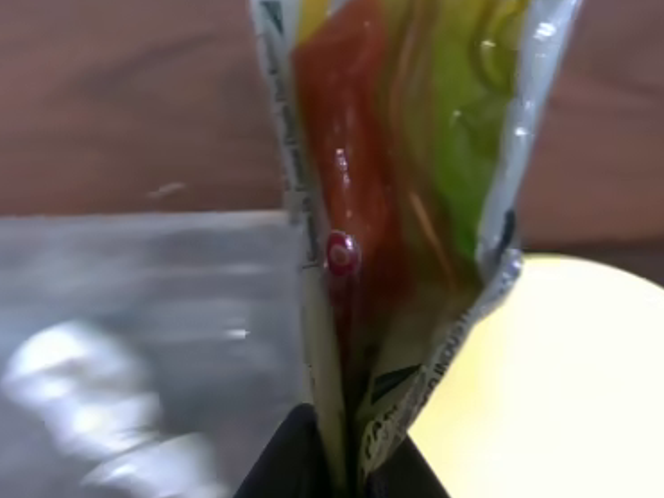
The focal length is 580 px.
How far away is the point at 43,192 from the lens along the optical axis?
291mm

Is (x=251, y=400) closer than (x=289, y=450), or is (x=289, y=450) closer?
(x=289, y=450)

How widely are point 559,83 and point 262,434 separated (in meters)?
0.25

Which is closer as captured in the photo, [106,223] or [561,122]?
[106,223]

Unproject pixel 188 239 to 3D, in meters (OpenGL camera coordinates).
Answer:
(-0.070, 0.005, -0.284)

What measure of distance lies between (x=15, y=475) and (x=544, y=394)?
22.5 cm

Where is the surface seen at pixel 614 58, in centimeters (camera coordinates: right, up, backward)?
(17.0, 11.5, -34.3)

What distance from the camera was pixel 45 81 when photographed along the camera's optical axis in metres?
0.32

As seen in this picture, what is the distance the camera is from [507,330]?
0.27m

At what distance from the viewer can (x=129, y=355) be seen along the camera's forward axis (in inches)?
9.98

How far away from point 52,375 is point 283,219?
0.12m

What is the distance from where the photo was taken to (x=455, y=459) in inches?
9.65

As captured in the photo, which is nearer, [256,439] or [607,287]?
[256,439]

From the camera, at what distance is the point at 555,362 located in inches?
10.37

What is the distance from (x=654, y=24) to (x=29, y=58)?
1.234ft

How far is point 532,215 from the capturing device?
0.30 metres

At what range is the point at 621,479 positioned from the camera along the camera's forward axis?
0.24 metres
